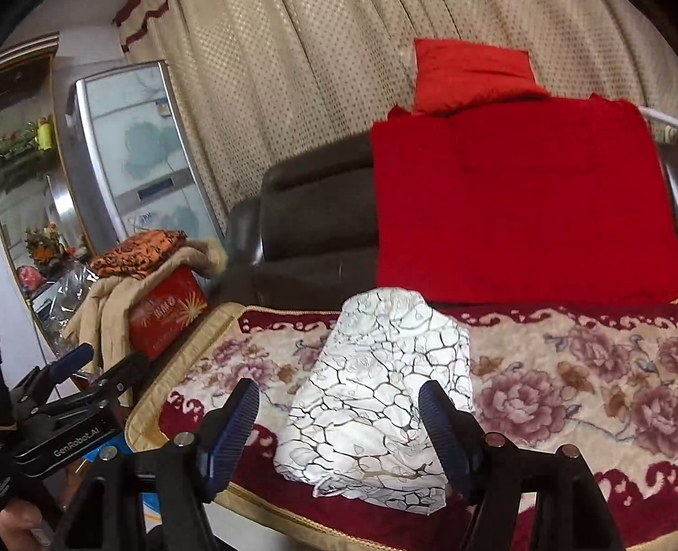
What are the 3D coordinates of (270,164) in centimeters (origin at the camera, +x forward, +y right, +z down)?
(110.4, -28.4, -47.1)

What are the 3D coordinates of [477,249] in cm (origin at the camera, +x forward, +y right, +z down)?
(59.1, 31.5, -6.5)

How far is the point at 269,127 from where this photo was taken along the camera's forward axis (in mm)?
1019

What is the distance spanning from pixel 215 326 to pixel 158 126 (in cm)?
99.3

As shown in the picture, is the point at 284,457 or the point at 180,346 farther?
the point at 180,346

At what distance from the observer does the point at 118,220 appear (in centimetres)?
87.9

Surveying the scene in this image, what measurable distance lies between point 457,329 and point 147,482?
0.408 meters

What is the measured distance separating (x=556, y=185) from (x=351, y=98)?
0.726 m

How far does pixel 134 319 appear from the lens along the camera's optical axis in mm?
609

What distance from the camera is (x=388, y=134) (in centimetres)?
72.8

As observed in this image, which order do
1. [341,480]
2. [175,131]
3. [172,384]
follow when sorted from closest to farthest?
1. [341,480]
2. [172,384]
3. [175,131]

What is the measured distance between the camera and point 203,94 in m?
1.010

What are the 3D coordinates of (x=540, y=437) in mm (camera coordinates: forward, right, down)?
(233, 246, 186)

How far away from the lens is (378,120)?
0.887m

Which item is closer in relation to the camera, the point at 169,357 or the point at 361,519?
the point at 361,519

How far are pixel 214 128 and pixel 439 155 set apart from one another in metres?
1.003

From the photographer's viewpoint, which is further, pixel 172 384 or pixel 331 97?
pixel 331 97

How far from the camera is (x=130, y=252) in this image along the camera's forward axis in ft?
2.099

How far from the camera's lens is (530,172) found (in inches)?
20.73

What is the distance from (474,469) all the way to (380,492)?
25.1cm

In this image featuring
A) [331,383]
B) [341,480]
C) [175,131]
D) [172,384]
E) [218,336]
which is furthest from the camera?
[175,131]

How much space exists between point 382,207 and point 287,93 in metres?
0.661

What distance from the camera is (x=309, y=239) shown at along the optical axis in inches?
34.05
